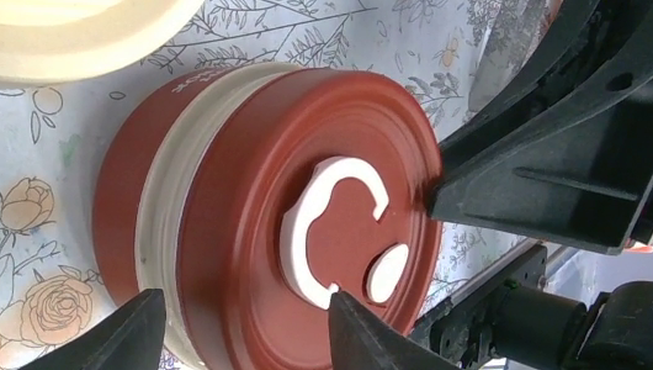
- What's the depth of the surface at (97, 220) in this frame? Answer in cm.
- Somewhere near 18 cm.
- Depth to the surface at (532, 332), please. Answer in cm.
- Maybe 43 cm.
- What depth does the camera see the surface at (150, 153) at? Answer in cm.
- The depth is 16 cm.
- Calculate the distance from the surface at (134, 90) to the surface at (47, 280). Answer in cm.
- approx 7 cm
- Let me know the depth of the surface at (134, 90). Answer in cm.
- Estimated at 19 cm.
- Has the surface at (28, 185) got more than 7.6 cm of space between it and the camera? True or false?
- True.
